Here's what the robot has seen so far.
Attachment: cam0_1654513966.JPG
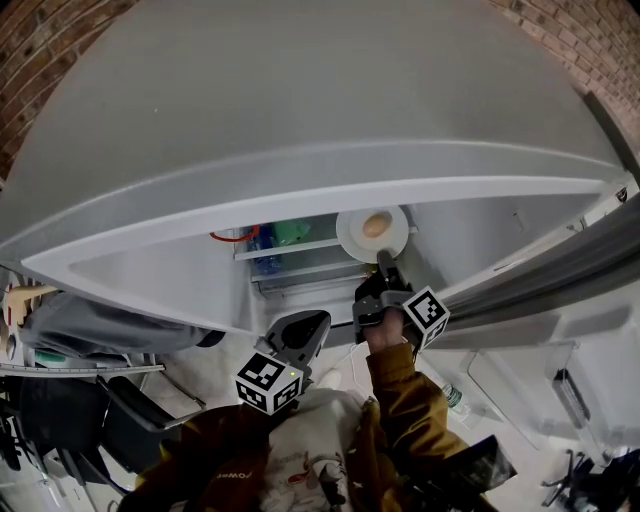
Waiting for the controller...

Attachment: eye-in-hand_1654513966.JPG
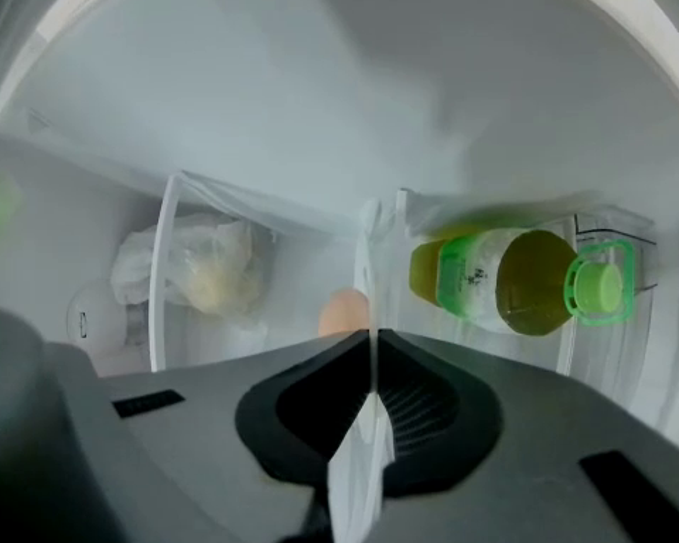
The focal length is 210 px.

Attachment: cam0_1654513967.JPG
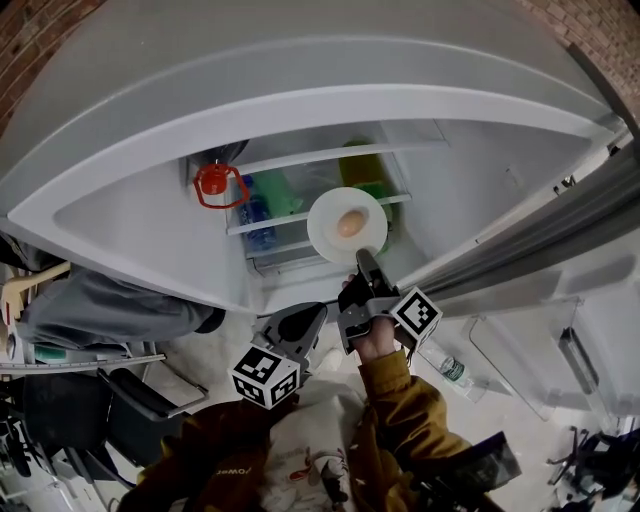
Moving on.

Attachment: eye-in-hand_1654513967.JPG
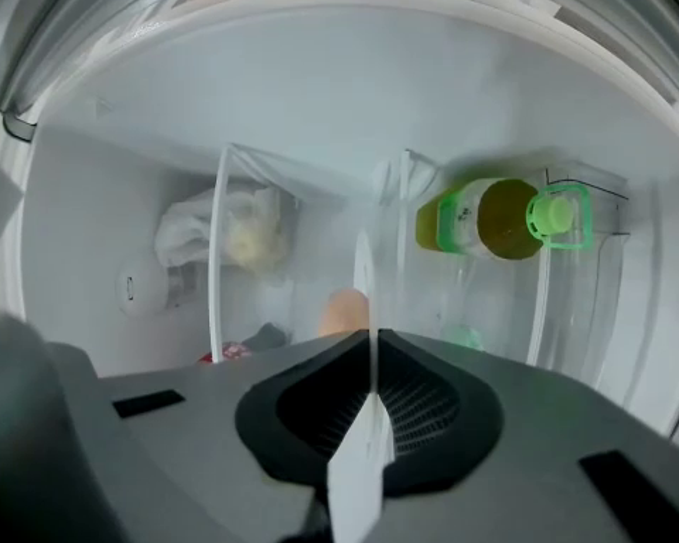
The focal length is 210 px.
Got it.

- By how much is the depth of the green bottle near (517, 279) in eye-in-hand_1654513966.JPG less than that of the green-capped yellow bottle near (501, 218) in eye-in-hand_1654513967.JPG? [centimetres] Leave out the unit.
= 3.8
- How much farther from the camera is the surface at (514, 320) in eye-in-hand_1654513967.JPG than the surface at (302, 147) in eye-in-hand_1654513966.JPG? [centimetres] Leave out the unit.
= 28.1
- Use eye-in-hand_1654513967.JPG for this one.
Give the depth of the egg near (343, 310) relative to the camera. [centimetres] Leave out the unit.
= 15.2
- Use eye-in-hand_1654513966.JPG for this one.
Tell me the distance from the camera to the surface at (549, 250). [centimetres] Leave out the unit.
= 10.8
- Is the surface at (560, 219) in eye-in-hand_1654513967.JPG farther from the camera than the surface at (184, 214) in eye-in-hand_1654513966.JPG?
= no
